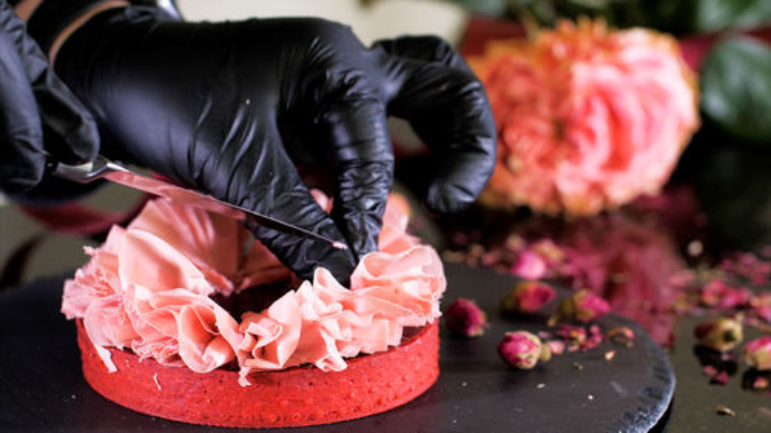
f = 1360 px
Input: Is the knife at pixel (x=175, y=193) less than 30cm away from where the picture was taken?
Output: No
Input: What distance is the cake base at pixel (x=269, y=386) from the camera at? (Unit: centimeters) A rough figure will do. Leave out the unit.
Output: 51
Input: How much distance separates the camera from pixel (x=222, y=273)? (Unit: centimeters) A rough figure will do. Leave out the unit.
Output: 59
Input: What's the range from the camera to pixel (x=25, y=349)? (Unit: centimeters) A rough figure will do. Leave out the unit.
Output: 60
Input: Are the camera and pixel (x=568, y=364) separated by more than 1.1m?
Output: No
